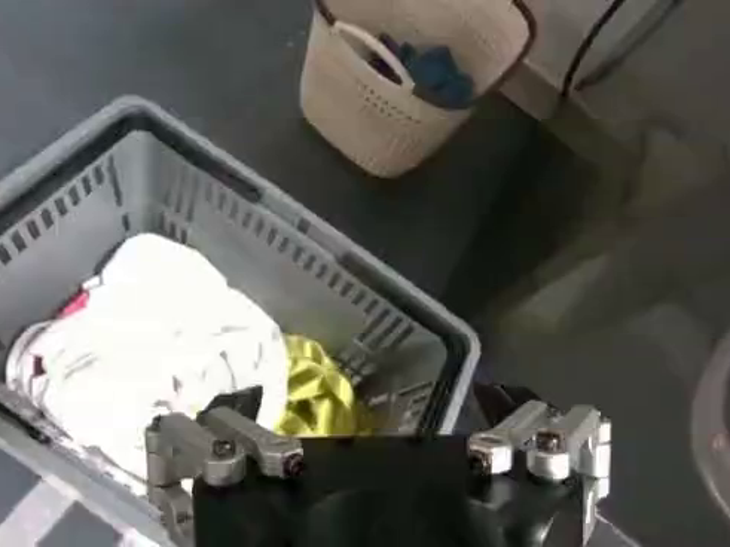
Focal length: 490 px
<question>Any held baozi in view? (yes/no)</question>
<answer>No.</answer>
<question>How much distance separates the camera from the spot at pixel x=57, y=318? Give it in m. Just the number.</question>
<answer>0.485</answer>
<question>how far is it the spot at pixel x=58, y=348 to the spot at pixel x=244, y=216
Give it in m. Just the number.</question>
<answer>0.221</answer>
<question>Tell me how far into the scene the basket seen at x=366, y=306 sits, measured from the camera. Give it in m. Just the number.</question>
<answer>0.513</answer>
